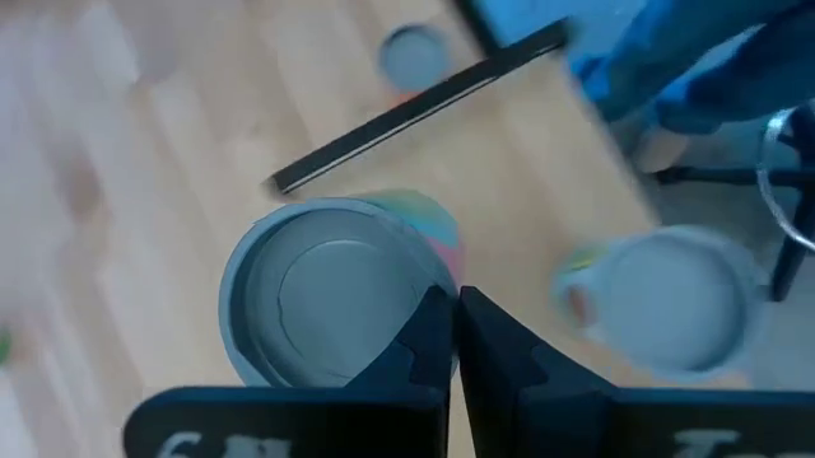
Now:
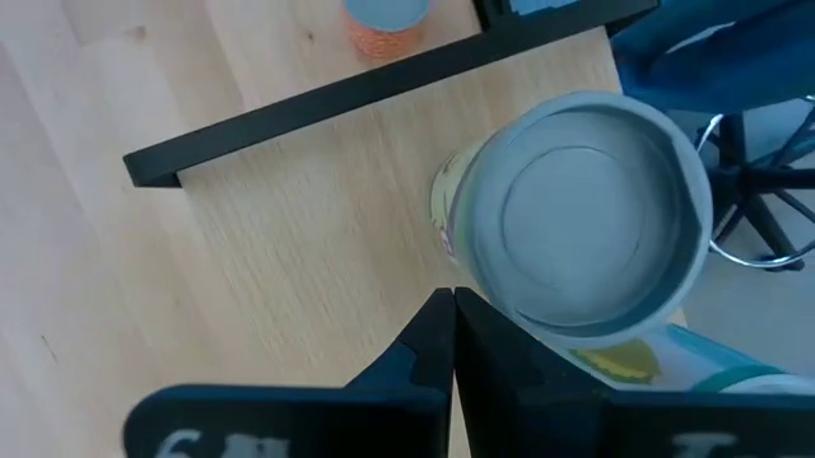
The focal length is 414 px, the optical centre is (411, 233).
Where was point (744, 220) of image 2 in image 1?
out of view
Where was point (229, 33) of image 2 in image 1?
[312, 118]
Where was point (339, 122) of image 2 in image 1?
[388, 148]
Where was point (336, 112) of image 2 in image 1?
[383, 136]
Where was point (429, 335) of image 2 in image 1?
on the gripper
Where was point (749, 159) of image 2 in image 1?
out of view
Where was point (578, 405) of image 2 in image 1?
on the gripper
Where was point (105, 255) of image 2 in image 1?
hidden
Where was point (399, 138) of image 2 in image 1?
[428, 151]
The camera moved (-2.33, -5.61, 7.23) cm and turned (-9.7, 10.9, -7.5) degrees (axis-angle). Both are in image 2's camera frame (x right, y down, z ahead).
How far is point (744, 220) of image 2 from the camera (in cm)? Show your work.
Match in image 1: out of view, so can't triangulate
Depth by eye ≈ 114.8 cm
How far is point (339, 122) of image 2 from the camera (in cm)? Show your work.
Match in image 1: (388, 148)
Lens distortion: small
With the camera's turn undone = (388, 148) rotated by (9.7, -10.9, 7.5) degrees = (321, 60)
Shift in y = 60 − 122 = -62 px
Pixels from centre = 60 − 233 = -173 px
Depth = (focal length × move down − pixels from centre × move ahead) ÷ shift = (414 × (-5.61) − (-173) × 7.23) ÷ (-62) = (-2322.54 − (-1250.79)) ÷ (-62) = -1071.75 ÷ (-62) = 17.3 cm
